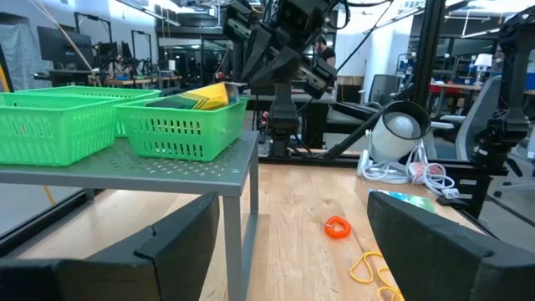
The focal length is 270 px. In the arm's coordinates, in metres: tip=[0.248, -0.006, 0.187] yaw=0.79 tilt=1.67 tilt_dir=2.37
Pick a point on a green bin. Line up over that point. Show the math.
Green bin: at (180, 134)
Going straight down, the gripper lands: below the image
Offset right in the image ≈ -0.106 m
Offset up in the image ≈ 0.182 m
Image right, in the arm's axes = (cos(yaw), sin(yaw)) = (cos(0.79), sin(0.79)) = (0.704, 0.710)
Image up, in the arm's axes = (-sin(yaw), cos(yaw)) = (-0.710, 0.704)
Move = offset right × image right + offset up × image up = -0.106 × (0.704, 0.710) + 0.182 × (-0.710, 0.704) = (-0.204, 0.053) m
New position = tip + move = (0.248, -0.006) + (-0.204, 0.053) = (0.044, 0.047) m
Distance to move = √((-0.204)² + 0.053²) = 0.211 m
Lined up already (within 0.02 m)? 0.211 ≥ 0.02, so no
